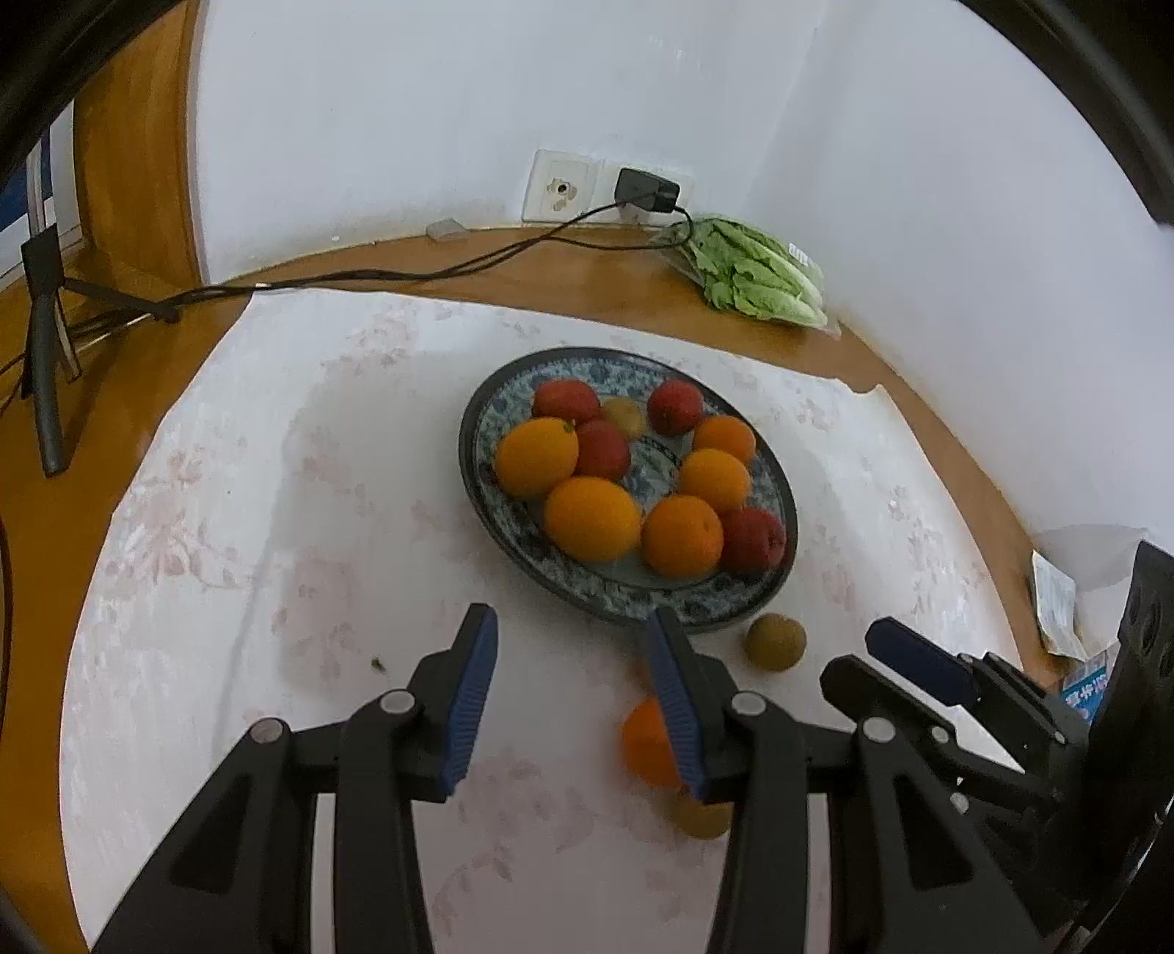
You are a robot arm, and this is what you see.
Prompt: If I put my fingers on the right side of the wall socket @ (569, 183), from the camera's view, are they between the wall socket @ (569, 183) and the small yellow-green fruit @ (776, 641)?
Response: yes

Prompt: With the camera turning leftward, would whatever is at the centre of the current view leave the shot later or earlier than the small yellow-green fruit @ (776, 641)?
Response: later

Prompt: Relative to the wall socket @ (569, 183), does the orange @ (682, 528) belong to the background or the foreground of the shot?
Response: the foreground

